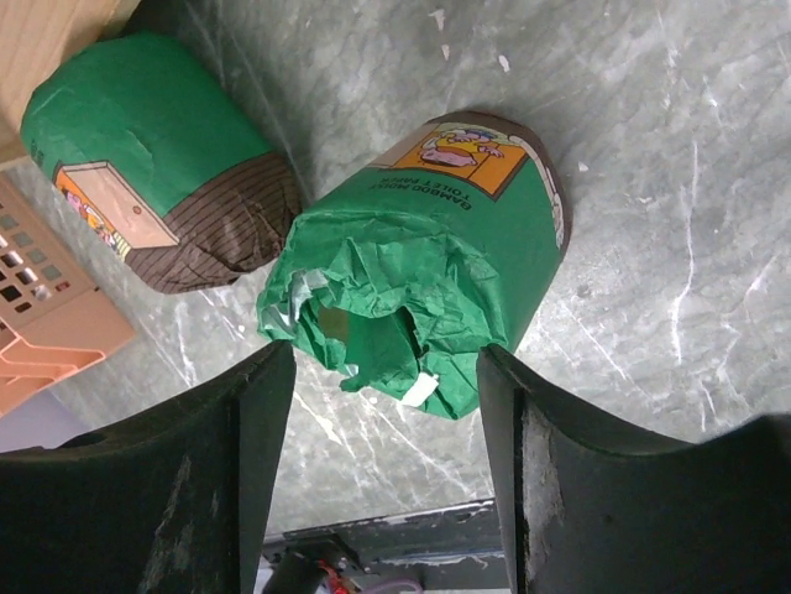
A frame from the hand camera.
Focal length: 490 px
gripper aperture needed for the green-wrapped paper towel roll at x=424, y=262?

0.102 meters

